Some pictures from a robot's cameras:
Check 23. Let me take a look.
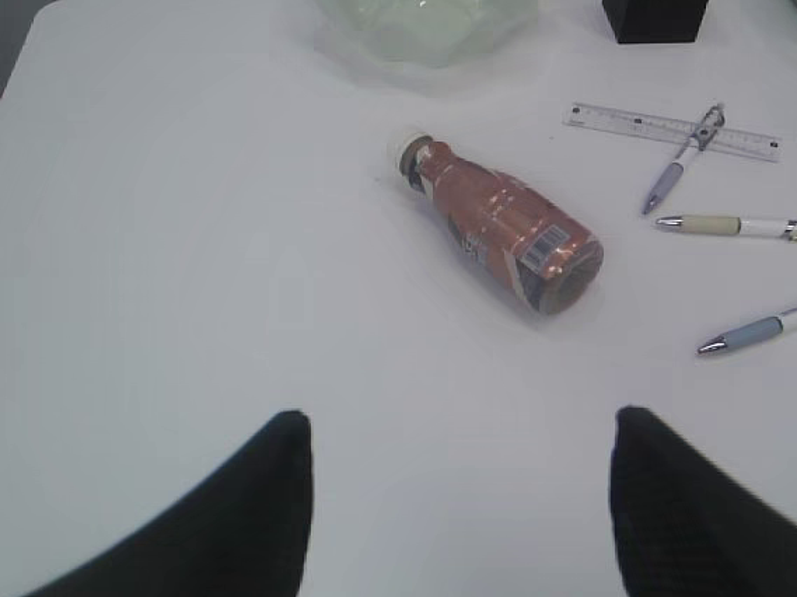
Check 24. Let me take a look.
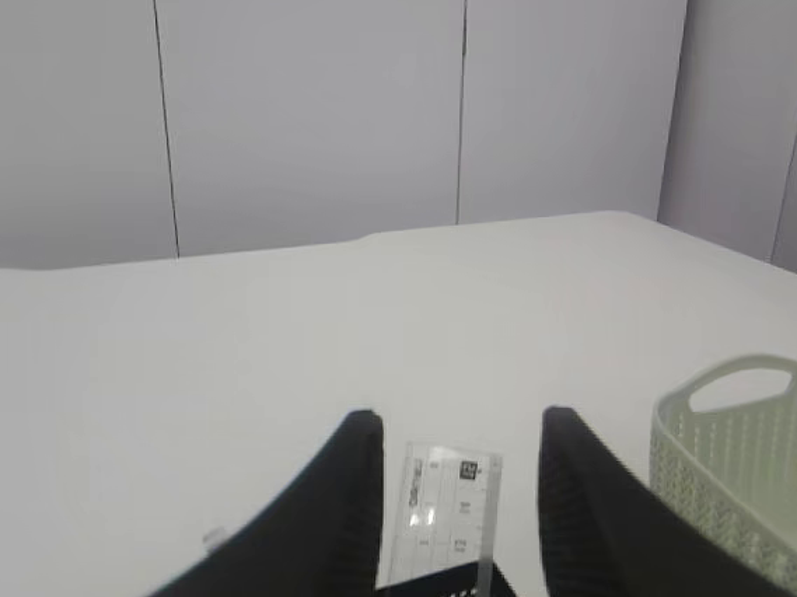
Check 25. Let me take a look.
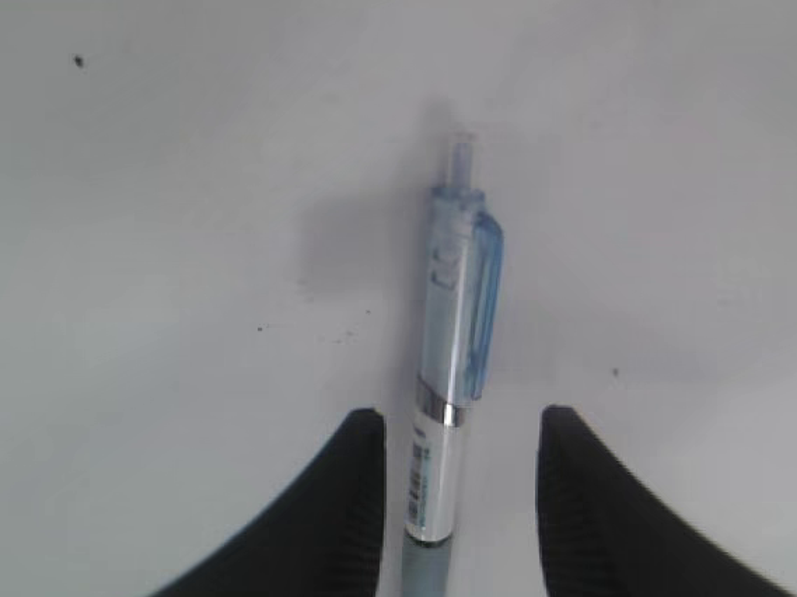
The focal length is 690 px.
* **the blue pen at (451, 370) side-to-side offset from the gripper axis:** left 2 mm
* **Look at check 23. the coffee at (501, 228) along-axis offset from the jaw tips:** 291 mm
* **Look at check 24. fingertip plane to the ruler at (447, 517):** 54 mm
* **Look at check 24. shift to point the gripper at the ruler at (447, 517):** left 3 mm; down 58 mm
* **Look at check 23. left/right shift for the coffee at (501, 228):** right 27 mm
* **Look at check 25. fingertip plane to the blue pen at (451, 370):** 29 mm
